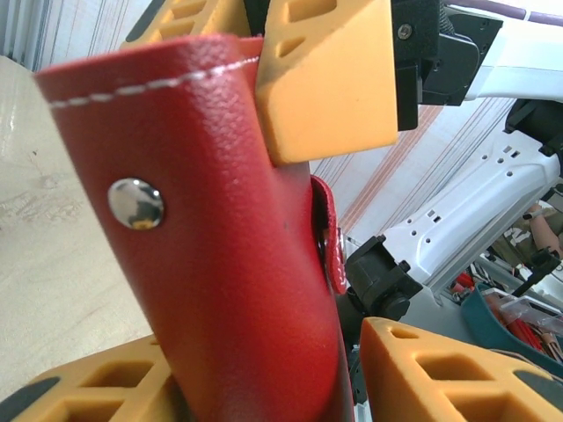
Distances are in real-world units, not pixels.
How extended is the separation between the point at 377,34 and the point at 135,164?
0.052 m

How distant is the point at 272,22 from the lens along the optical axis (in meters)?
0.070

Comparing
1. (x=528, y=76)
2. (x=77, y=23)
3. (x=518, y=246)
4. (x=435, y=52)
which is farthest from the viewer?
(x=518, y=246)

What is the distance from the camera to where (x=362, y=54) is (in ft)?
0.214

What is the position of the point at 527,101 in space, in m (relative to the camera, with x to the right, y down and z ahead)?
(0.271, -0.117, 0.368)

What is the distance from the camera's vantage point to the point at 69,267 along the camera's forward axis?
1.179 ft

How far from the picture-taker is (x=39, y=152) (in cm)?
48.0

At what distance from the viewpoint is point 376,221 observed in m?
0.754

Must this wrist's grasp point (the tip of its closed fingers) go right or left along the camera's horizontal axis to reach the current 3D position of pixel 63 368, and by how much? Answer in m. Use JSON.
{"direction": "left", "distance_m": 0.043}

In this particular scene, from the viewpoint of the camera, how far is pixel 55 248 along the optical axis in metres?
0.369

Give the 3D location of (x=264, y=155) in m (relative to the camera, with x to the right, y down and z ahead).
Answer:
(-0.002, -0.008, 0.054)

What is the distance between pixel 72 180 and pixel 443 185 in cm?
66.2

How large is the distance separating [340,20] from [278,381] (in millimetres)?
66

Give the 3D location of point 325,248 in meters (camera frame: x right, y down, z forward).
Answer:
(0.011, 0.009, 0.080)

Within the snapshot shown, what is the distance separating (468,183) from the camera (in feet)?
1.266

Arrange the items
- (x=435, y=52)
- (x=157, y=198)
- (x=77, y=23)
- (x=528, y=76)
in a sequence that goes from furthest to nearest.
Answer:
1. (x=77, y=23)
2. (x=528, y=76)
3. (x=435, y=52)
4. (x=157, y=198)

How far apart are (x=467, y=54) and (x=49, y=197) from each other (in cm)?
46.2

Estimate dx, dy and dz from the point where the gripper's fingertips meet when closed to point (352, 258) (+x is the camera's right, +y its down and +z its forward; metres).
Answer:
(0.093, 0.028, 0.341)

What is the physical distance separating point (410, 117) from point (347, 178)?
60.3 centimetres

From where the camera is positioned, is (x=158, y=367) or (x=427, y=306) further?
(x=427, y=306)

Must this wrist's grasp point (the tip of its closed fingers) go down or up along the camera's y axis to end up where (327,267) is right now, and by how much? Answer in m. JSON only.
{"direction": "up", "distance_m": 0.021}

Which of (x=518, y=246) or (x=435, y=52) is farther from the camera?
(x=518, y=246)

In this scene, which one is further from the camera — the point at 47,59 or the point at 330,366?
the point at 47,59

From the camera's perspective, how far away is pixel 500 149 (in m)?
0.377

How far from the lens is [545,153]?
0.348m

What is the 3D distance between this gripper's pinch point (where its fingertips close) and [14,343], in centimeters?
29.5

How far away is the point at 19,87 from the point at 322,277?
2.384 ft
